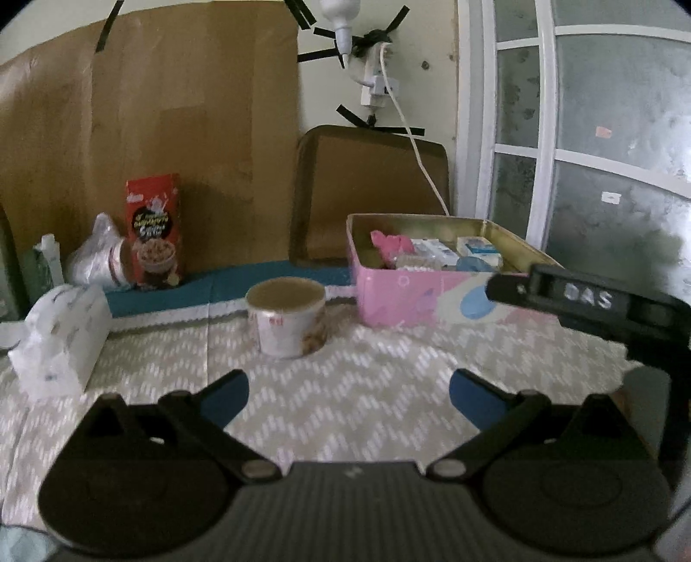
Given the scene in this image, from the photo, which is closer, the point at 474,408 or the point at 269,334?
the point at 474,408

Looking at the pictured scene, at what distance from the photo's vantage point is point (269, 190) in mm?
581

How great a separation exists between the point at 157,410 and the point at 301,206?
0.579 m

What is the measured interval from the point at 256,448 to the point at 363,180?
550 millimetres

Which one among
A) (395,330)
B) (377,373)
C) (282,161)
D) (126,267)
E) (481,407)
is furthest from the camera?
(282,161)

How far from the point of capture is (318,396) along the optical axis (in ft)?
0.872

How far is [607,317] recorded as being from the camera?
0.342ft

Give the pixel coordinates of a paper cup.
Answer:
[287, 322]

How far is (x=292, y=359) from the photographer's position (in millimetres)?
309

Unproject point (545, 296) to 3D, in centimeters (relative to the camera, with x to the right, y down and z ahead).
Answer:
(8.6, 0.0, 12.7)

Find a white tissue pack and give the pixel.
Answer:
[61, 342]

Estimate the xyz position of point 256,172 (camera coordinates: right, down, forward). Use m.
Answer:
(-0.186, -0.233, 0.556)

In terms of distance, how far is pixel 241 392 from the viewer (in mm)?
124

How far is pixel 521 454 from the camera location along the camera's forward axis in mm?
58

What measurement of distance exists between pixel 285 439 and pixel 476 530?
206 mm

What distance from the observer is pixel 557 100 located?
43.7cm

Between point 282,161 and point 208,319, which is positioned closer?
point 208,319

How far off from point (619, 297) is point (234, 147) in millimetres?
599

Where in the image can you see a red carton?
(153,231)

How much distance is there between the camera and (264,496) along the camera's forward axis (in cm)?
4.8
